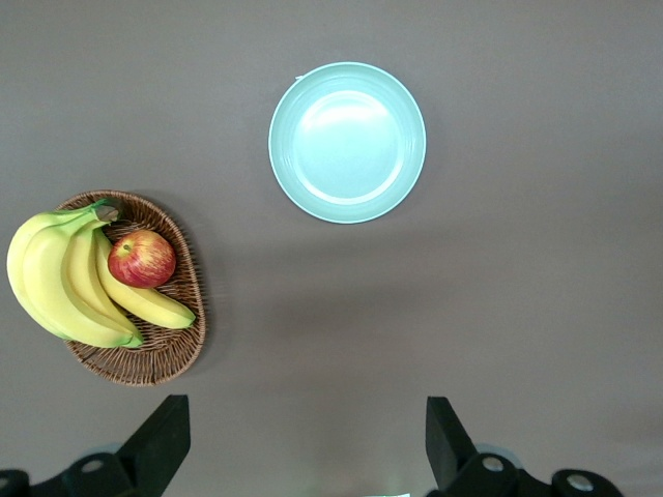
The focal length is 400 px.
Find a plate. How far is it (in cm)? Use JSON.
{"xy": [346, 129], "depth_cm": 51.8}
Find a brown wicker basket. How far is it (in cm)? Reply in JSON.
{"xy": [167, 352], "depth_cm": 58.1}
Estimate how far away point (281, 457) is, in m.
0.632
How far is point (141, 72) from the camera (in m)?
0.504
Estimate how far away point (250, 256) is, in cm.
55.9
